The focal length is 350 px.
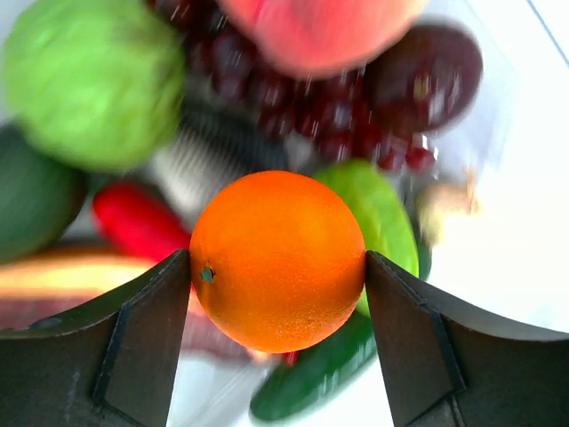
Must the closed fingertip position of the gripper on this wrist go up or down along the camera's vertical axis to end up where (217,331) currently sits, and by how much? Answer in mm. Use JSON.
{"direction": "down", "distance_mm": 58}

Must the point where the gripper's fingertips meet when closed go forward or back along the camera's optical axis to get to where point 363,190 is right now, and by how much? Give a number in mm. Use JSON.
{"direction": "forward", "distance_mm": 47}

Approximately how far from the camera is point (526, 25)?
0.23 metres

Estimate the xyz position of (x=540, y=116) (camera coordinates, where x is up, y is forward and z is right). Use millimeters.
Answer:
(74, 251, 187)

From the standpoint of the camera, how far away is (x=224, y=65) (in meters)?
0.17

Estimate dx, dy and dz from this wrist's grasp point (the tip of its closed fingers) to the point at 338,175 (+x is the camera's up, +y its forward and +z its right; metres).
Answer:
(0.043, 0.055, 0.033)

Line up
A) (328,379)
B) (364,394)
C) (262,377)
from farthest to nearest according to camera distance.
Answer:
(364,394) > (262,377) > (328,379)

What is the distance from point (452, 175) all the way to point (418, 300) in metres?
0.17

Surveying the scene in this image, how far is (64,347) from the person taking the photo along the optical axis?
0.198 ft

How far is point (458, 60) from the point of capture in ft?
0.48

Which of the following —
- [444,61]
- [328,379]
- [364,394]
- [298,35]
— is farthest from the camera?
[364,394]

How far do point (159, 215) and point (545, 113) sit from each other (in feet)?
0.91

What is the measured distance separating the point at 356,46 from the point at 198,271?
9.9 centimetres

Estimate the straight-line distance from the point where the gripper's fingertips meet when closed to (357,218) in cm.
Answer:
6.1

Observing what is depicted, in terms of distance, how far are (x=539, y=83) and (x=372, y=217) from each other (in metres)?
0.17

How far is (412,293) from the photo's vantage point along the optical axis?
0.10 meters

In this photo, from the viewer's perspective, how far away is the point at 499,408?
62mm

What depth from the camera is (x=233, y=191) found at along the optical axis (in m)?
0.14

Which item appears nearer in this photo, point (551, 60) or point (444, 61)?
point (444, 61)

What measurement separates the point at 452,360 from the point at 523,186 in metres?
0.25

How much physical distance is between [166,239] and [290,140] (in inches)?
3.97

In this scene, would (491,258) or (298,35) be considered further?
(491,258)

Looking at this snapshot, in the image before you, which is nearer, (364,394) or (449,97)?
(449,97)

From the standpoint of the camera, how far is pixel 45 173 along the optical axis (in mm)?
167

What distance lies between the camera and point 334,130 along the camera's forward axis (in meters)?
0.19

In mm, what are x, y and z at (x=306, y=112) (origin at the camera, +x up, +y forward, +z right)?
(58, 192, 11)

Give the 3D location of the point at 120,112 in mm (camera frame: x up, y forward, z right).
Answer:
(41, 136, -65)
